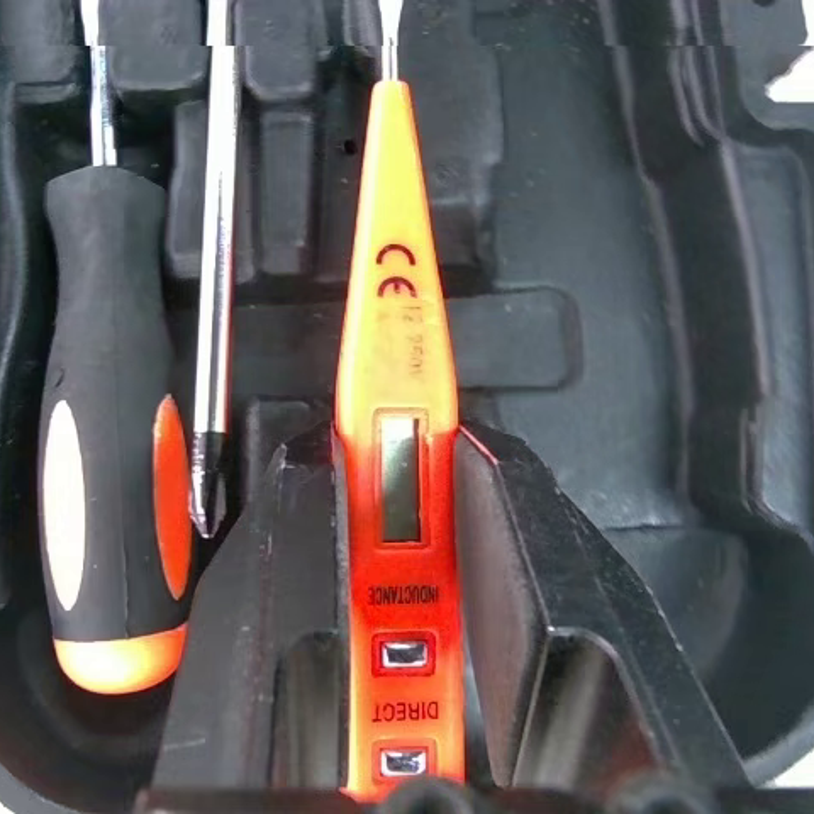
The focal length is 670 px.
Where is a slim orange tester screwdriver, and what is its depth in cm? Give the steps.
Location: (395, 372)
Edge pixels: (336, 401), (456, 398)
Apparent size = √((456 − 336)² + (401 − 398)²) = 120 px
Actual size ≈ 1.6 cm
Depth = focal length × actual size / apparent size = 670 × 1.6 / 120 = 8.9 cm
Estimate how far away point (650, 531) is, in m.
0.12
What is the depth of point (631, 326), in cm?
12.3
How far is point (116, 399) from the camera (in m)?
0.10
